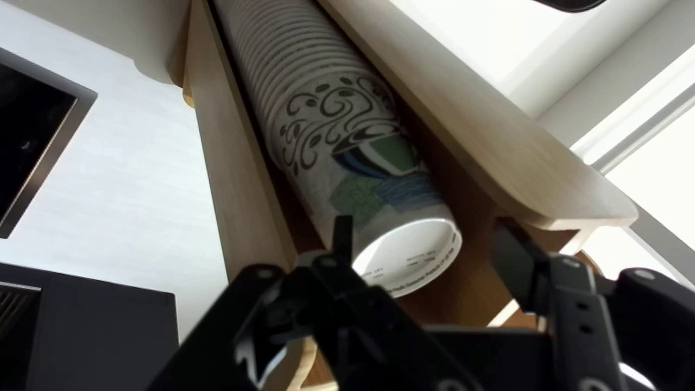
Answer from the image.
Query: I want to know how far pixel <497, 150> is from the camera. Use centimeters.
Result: 18.5
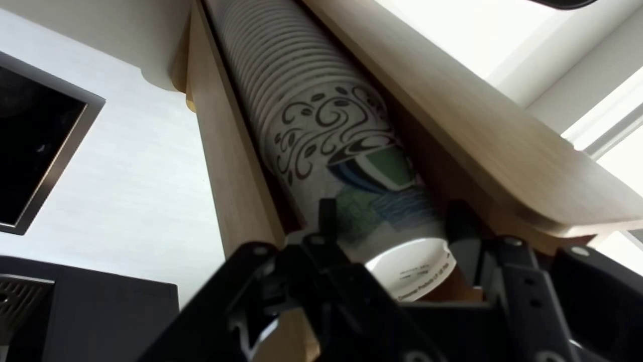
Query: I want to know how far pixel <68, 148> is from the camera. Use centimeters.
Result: 52.1
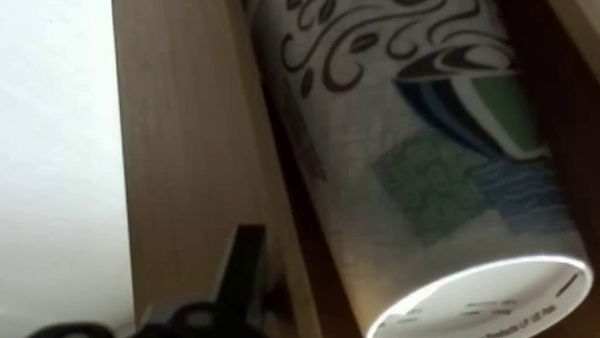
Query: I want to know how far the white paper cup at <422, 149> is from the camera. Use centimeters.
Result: 17.8
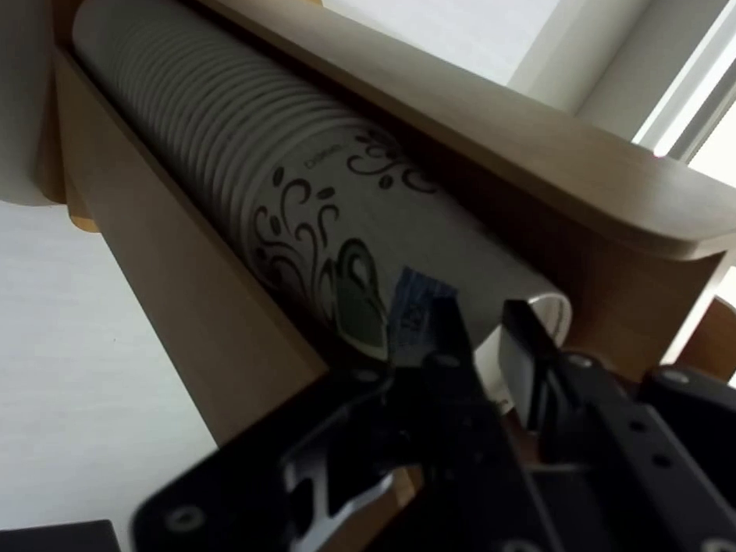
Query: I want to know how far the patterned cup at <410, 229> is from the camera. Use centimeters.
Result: 19.3
